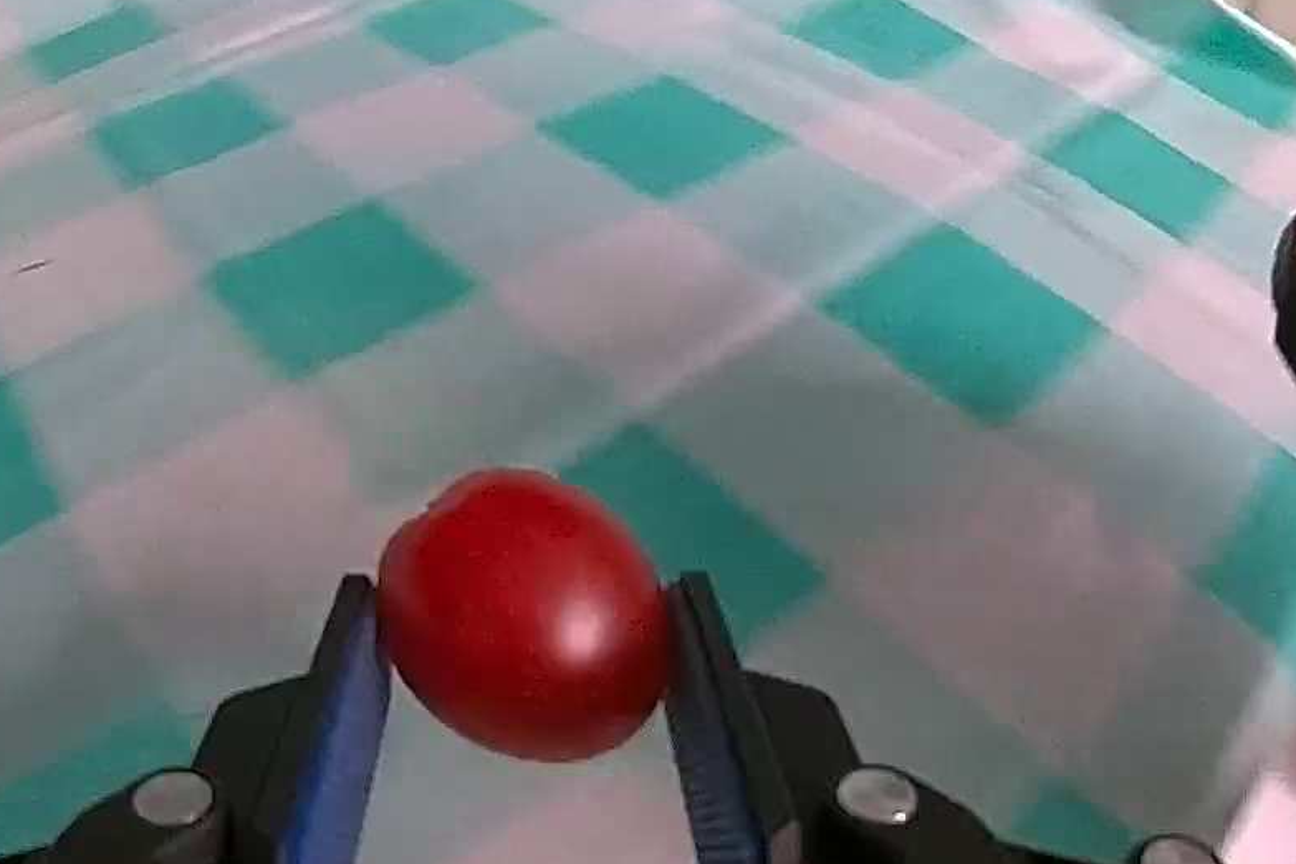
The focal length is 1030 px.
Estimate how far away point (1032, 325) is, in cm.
23.5
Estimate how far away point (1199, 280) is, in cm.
24.5
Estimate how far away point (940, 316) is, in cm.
23.9
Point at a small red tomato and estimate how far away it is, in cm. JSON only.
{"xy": [520, 608], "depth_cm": 10.3}
